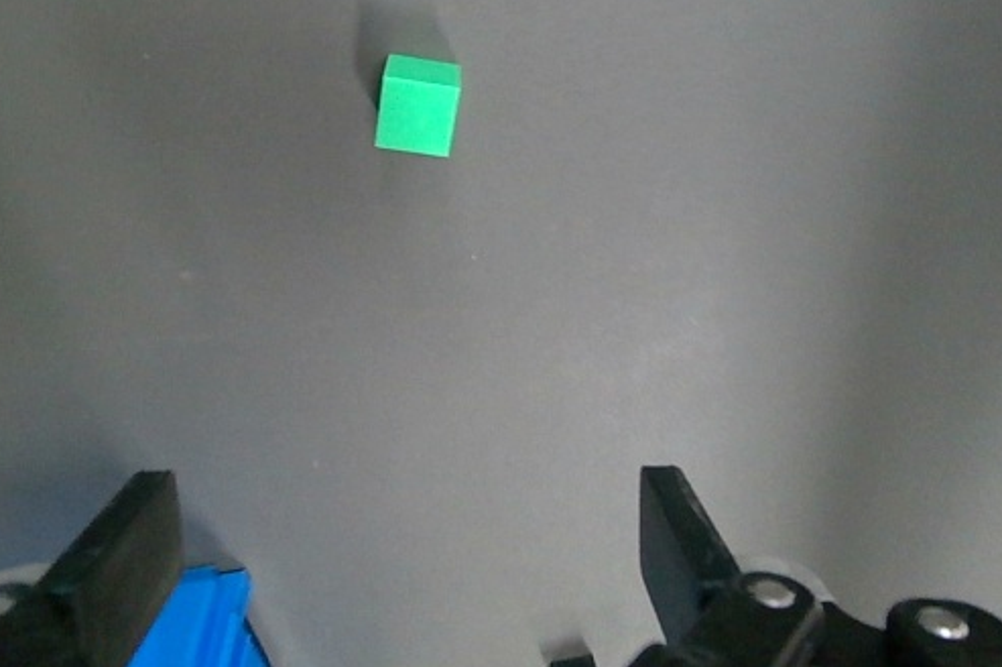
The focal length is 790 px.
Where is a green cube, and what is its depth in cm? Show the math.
Position in the image: (421, 90)
Opposite edges: (412, 150), (425, 60)
Apparent span = sqrt((425 - 412)^2 + (150 - 60)^2) = 91 px
Physical span: about 4.4 cm
Distance = focal length * physical span / apparent span = 790 * 4.4 / 91 = 38.2 cm
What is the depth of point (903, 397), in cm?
49.3
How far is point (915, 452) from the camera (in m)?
0.517
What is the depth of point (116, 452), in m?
0.507
